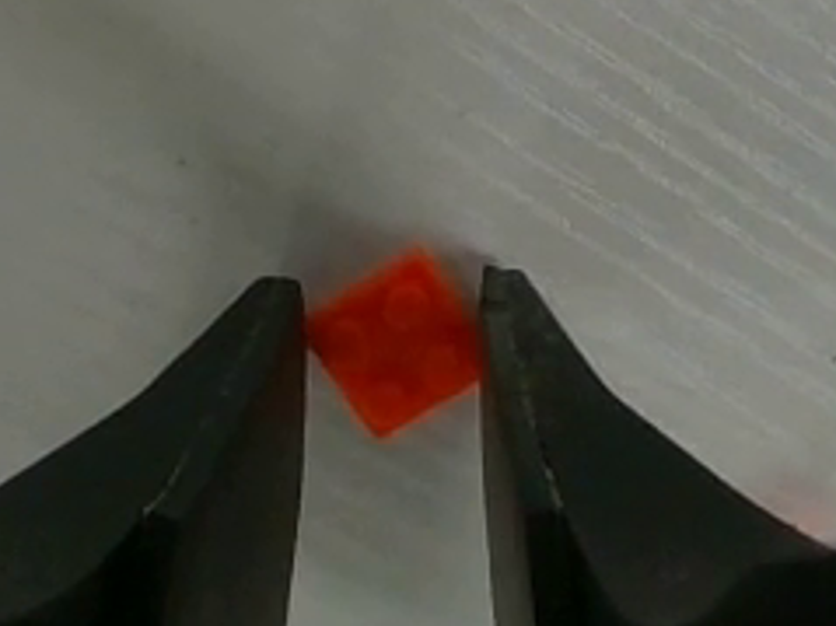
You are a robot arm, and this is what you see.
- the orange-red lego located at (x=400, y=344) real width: 1.6 cm.
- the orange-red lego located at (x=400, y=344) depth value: 15.2 cm.
